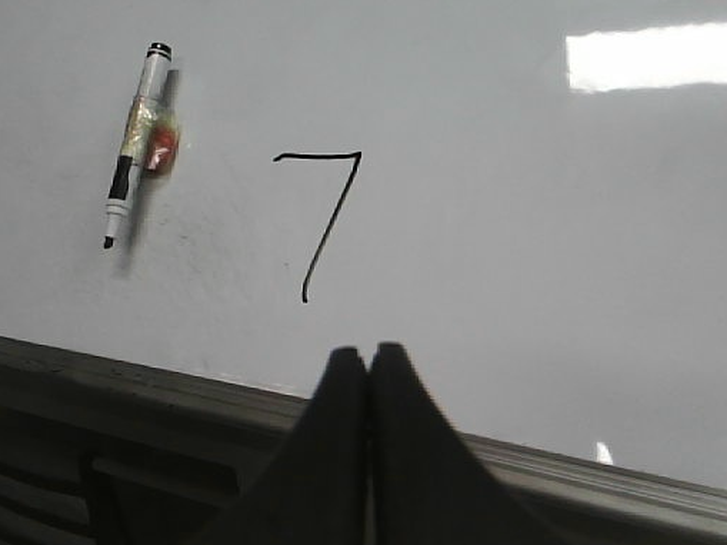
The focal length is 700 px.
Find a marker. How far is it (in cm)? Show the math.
Position in the image: (147, 102)
Edges: (105, 248), (163, 44)
Size in the image = √((163 - 105)² + (248 - 44)²) = 212 px
Physical size ≈ 13.5 cm
Depth = focal length · physical size / size in the image = 700 · 13.5 / 212 = 44.6 cm
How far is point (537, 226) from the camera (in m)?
0.340
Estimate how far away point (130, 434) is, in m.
0.474
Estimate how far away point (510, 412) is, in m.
0.319
